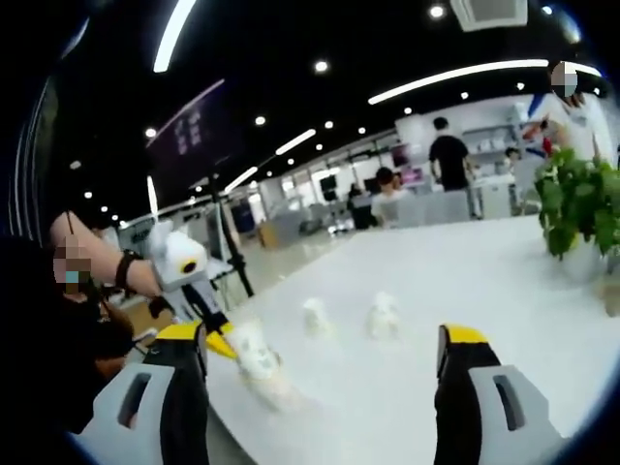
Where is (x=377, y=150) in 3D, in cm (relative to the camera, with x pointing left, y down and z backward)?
(-149.9, -225.8, -499.5)

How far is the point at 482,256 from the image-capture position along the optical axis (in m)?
0.524

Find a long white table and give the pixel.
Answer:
[504, 291]

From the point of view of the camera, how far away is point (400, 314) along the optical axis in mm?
433

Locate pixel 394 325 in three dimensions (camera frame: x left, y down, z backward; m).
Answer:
(-0.147, 0.180, -0.363)

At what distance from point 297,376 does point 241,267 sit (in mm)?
657

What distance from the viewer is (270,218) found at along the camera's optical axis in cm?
519.7

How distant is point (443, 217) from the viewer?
1003 millimetres

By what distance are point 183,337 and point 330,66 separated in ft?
10.966

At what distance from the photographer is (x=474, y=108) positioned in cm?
290.6

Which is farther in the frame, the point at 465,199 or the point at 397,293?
the point at 465,199

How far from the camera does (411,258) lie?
0.724 m

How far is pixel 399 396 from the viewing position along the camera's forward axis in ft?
0.731

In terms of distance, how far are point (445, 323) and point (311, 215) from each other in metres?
4.956

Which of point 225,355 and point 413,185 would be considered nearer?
point 225,355

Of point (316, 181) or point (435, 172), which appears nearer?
point (435, 172)

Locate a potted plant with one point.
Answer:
(581, 208)

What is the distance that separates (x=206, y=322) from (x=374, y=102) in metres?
4.123

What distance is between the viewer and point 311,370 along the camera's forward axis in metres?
0.336
